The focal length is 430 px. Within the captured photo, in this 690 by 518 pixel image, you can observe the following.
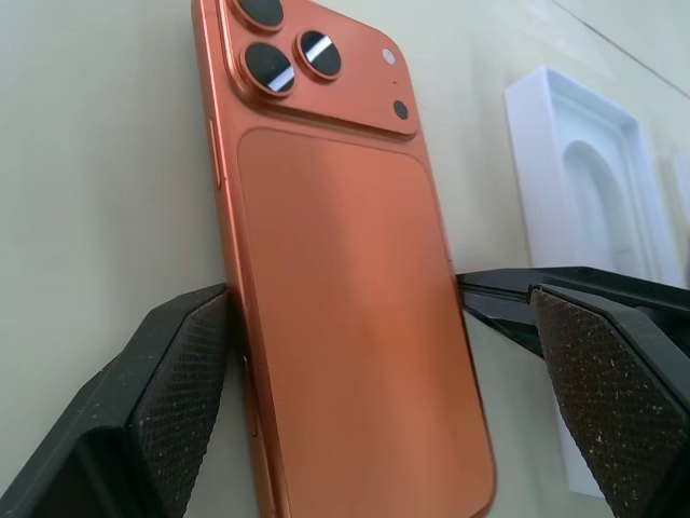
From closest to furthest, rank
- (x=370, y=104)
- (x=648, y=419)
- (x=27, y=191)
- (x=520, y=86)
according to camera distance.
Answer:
1. (x=648, y=419)
2. (x=27, y=191)
3. (x=370, y=104)
4. (x=520, y=86)

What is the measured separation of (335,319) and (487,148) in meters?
0.130

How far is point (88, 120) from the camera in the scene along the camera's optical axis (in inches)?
3.77

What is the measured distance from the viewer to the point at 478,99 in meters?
0.196

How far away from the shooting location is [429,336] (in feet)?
0.392

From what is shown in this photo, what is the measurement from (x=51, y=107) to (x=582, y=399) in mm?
124

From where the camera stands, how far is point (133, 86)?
0.343 feet

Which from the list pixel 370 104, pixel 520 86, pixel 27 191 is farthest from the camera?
pixel 520 86

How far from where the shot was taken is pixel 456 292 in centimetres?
13.2

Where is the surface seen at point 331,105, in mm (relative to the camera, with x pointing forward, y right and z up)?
(113, -4, 42)

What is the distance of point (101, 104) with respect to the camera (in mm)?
98

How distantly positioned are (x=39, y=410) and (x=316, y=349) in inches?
2.14

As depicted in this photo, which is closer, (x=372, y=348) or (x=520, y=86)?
(x=372, y=348)

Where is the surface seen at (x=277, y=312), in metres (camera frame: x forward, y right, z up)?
(0.090, -0.014, -0.011)

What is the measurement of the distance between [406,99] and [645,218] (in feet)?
0.642

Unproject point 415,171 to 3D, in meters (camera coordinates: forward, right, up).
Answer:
(0.131, 0.022, 0.028)

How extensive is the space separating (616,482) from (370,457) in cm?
4.8

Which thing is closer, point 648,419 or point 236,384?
point 648,419

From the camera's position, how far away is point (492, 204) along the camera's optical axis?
183 mm

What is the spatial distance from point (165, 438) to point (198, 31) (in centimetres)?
9.0

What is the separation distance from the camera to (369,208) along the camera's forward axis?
0.383 ft

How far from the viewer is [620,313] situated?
0.074m

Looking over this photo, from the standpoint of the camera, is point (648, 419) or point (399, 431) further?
point (399, 431)
